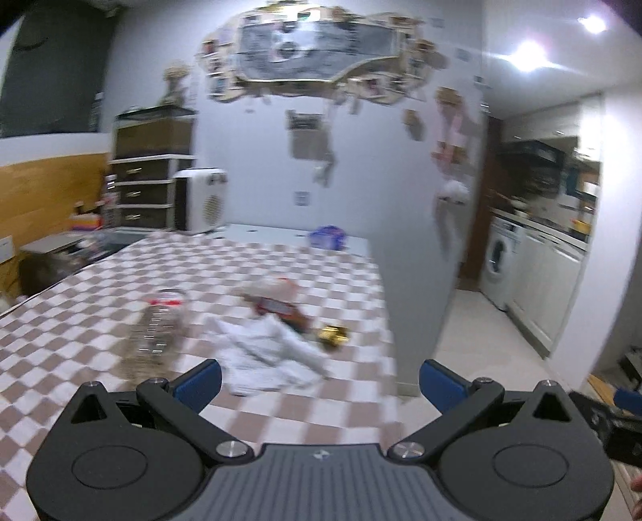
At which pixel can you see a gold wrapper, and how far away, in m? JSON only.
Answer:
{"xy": [332, 336], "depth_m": 0.435}

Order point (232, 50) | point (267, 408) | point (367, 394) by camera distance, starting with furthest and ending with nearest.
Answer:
1. point (232, 50)
2. point (367, 394)
3. point (267, 408)

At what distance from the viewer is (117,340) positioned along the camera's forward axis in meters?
0.38

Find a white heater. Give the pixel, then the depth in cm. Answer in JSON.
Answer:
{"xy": [200, 204], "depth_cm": 91.5}

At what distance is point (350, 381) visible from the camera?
0.37 metres

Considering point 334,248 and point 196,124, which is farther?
point 196,124

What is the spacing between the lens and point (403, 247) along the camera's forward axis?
1169 millimetres

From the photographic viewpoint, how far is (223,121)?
1.04 m

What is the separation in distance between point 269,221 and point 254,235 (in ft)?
0.57

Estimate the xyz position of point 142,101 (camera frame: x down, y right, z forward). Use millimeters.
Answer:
(-901, -836, 1009)

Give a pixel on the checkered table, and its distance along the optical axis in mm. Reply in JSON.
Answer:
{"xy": [100, 321], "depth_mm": 414}

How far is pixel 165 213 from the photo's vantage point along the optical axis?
98.4 cm

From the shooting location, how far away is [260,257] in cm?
80.3

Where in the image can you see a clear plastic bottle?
[156, 328]

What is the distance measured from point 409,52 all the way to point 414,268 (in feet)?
2.97

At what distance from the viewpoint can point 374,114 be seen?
979 mm

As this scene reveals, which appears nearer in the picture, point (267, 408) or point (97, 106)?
point (267, 408)

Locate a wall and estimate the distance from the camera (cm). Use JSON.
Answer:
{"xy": [401, 200], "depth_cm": 109.5}

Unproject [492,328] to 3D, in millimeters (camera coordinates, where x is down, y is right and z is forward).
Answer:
(296, 1431, 2201)

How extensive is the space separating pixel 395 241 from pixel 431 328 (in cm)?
44.3

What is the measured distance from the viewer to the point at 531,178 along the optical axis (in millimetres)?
2577

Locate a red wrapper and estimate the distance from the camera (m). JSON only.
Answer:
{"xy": [277, 307], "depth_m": 0.457}

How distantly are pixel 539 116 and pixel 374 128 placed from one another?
7.272 feet
